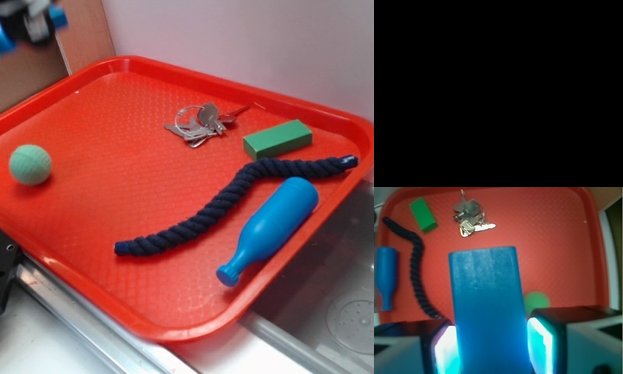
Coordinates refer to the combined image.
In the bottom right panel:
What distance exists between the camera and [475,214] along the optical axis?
0.714 feet

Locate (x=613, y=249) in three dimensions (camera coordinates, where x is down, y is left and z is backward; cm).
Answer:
(-6.4, -23.8, -22.7)

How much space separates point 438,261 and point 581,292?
0.26 m

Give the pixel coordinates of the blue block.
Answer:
[487, 311]

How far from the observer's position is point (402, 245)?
0.740 feet

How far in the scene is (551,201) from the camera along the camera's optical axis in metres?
0.23

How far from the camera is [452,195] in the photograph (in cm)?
22.8

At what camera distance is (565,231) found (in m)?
0.23

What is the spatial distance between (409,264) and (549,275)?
0.25 m

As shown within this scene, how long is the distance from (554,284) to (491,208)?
0.18 m

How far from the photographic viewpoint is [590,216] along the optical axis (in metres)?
0.22

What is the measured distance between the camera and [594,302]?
219mm

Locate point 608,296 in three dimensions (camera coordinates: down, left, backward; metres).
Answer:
(0.024, -0.198, -0.202)

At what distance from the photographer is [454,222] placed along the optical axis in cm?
22.6

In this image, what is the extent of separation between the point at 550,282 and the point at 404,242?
27.4cm
